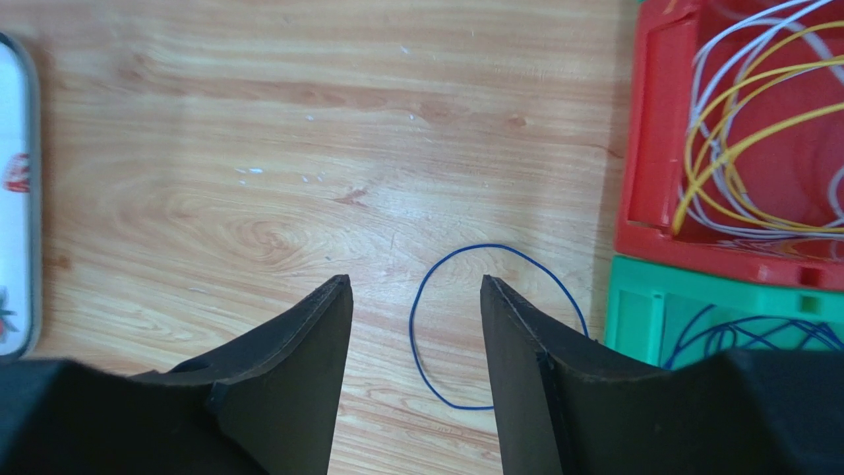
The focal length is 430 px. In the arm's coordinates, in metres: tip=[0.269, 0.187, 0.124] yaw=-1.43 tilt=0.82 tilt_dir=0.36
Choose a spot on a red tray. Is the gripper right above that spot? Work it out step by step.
Red tray: at (789, 163)
Spot straight below the gripper: (462, 248)
Gap right in the image ≈ 0.165 m
Gap up in the image ≈ 0.046 m
Image right, in the arm's axes = (cos(yaw), sin(yaw)) = (cos(-1.43), sin(-1.43)) = (0.140, -0.990)
Image up, in the arm's axes = (-sin(yaw), cos(yaw)) = (0.990, 0.140)
Move = gap right × image right + gap up × image up = 0.165 × (0.140, -0.990) + 0.046 × (0.990, 0.140) = (0.069, -0.157) m
New position = tip + move = (0.269, 0.187) + (0.069, -0.157) = (0.338, 0.030) m
Length of the move = √(0.069² + (-0.157)²) = 0.171 m
Lined up (within 0.02 m)? 0.171 ≥ 0.02, so no
